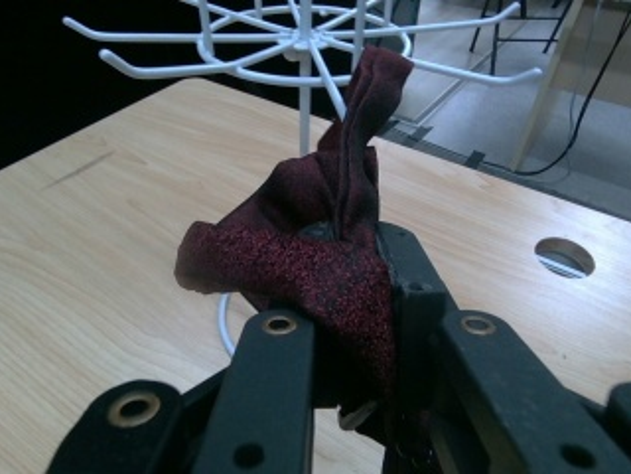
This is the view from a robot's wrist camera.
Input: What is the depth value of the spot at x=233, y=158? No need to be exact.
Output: 0.48 m
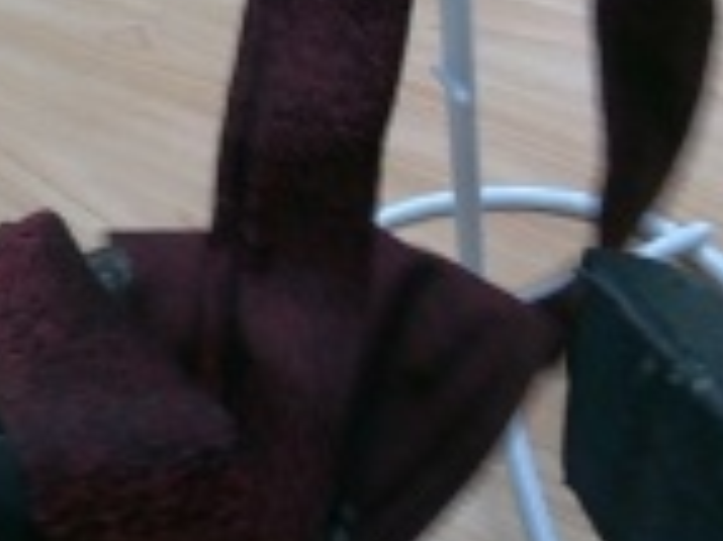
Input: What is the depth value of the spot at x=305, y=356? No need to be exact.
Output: 0.09 m
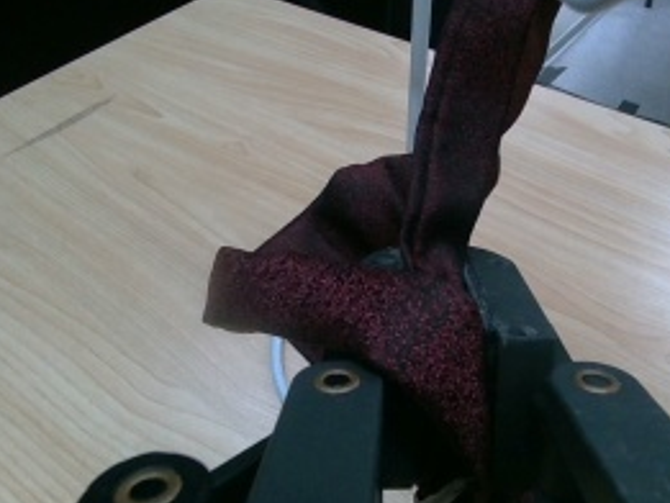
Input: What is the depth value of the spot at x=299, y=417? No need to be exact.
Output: 0.07 m
